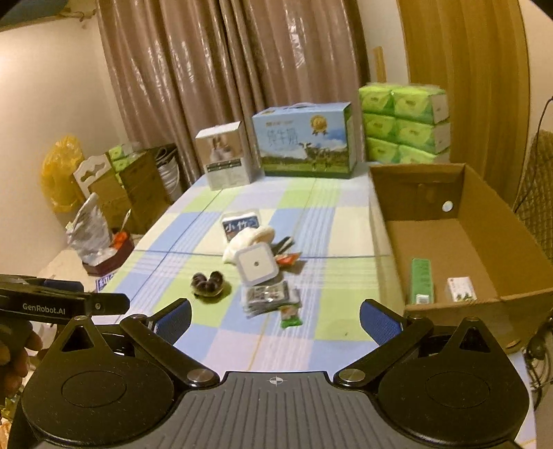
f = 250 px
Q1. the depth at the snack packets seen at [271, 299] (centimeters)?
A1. Measured from the camera, the snack packets seen at [271, 299] is 38.8 cm away.

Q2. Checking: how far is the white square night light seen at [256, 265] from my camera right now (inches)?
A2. Looking through the camera, the white square night light seen at [256, 265] is about 17.3 in away.

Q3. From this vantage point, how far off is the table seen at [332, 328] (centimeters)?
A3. The table seen at [332, 328] has a depth from the camera of 34.7 cm.

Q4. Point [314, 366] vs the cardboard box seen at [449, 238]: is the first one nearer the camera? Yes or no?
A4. Yes

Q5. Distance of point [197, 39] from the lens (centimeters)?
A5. Seen from the camera, point [197, 39] lies at a depth of 125.3 cm.

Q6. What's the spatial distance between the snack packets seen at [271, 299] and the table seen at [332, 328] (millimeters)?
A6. As the crow flies, the snack packets seen at [271, 299] to the table seen at [332, 328] is 102 mm.

